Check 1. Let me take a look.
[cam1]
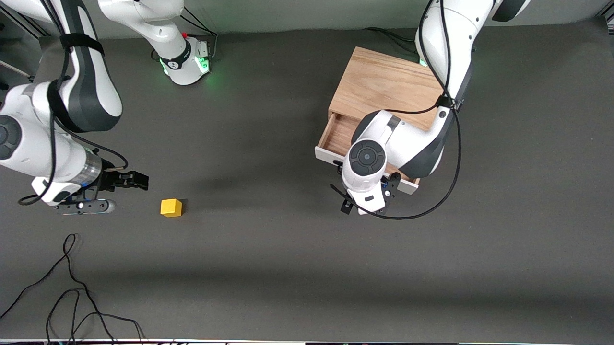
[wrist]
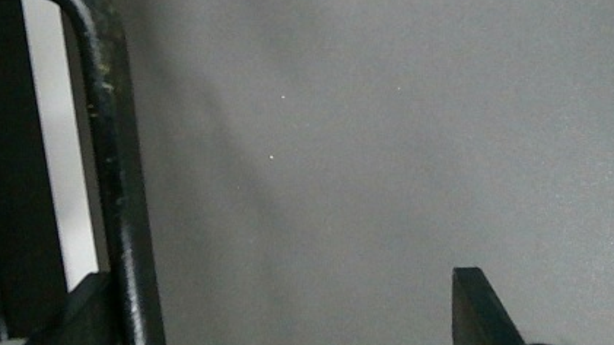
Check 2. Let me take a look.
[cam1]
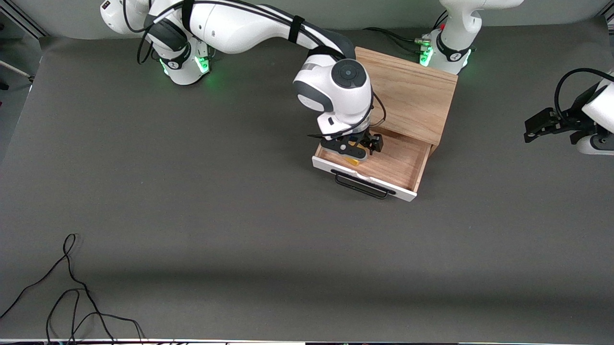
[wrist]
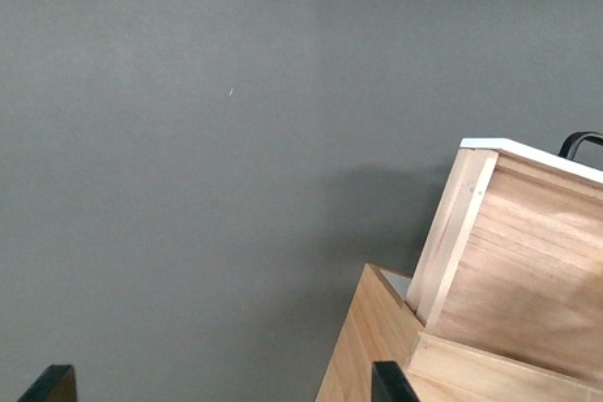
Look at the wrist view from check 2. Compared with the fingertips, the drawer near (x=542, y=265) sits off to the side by 0.279 m right.
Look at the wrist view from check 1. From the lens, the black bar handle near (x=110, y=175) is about 0.137 m away.
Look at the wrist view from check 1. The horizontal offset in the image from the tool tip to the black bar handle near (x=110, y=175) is 0.042 m left.
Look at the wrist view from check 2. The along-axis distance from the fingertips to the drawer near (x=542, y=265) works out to 0.312 m.
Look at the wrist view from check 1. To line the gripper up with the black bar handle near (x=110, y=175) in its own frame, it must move 0.045 m up.
